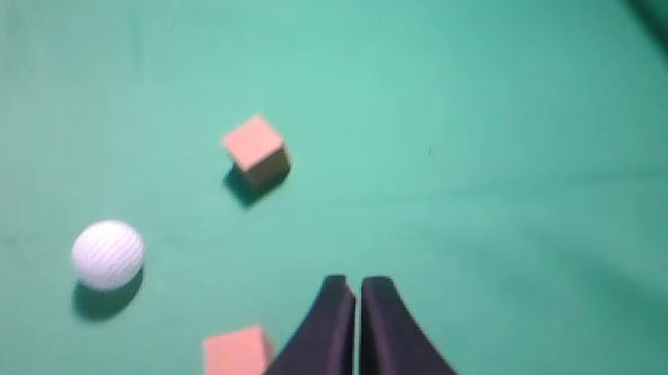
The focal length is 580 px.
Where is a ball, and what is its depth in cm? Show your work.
Position in the image: (108, 250)
Endpoints: (74, 266), (142, 243)
Span in pixels = sqrt((142 - 74)**2 + (266 - 243)**2) = 72 px
True span ~ 3.9 cm
Distance from the camera = focal length * true span / span in pixels = 580 * 3.9 / 72 = 31.4 cm
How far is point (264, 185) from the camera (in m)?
0.39
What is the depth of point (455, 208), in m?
0.36
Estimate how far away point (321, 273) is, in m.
0.35
